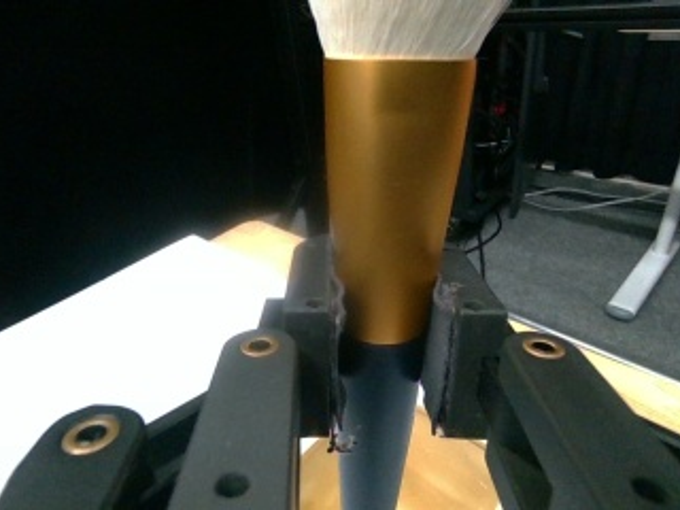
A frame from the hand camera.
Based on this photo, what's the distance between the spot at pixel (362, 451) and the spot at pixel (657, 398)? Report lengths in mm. approx. 345mm
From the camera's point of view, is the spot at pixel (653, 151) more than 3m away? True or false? false
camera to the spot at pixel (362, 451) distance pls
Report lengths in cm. approx. 10.5cm
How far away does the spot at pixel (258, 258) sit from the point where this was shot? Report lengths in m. approx. 0.572m
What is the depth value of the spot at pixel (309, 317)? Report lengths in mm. approx. 74mm
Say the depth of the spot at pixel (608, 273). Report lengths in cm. approx. 148.4cm
